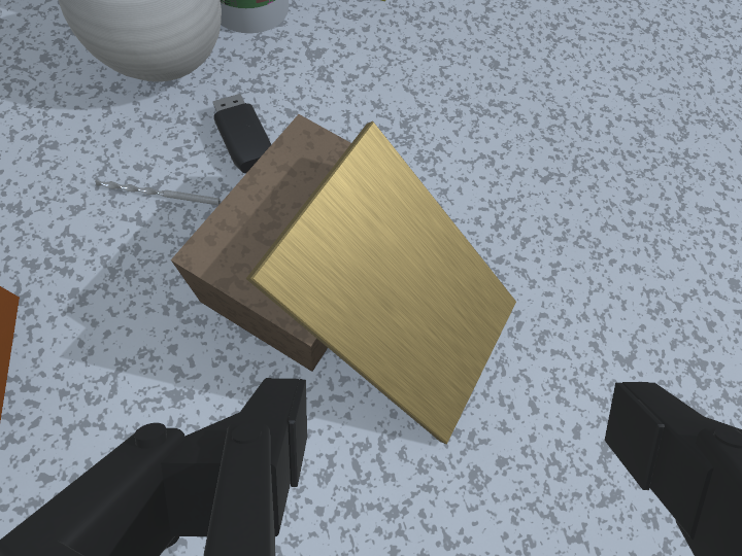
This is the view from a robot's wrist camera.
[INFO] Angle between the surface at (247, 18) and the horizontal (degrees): 90 degrees
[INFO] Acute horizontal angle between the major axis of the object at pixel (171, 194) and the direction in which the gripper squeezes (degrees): 6 degrees
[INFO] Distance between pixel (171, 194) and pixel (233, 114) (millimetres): 48 mm
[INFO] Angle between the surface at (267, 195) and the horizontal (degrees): 0 degrees
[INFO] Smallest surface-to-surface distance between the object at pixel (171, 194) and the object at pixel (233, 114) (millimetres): 17 mm
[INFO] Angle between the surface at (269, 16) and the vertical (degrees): 0 degrees
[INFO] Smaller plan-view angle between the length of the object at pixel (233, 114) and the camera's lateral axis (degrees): 64 degrees
